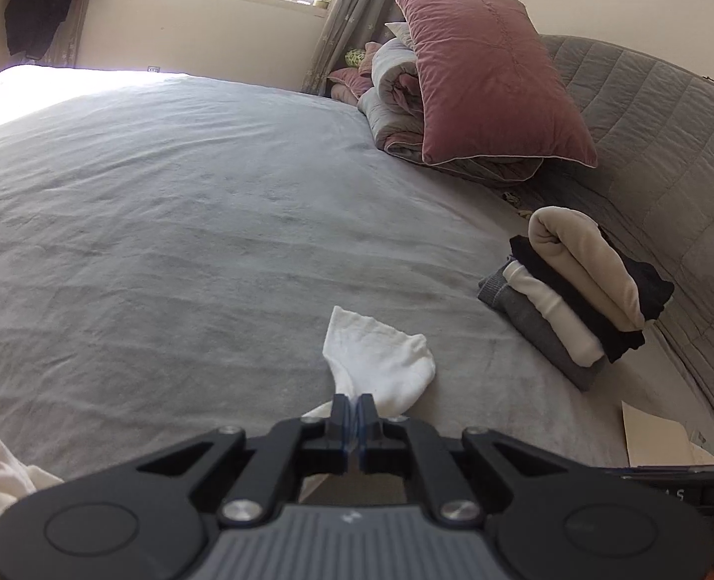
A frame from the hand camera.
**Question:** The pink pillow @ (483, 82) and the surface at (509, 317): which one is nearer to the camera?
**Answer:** The surface at (509, 317).

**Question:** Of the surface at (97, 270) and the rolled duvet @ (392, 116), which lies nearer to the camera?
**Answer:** The surface at (97, 270).

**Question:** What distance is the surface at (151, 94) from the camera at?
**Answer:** 31.4 in.

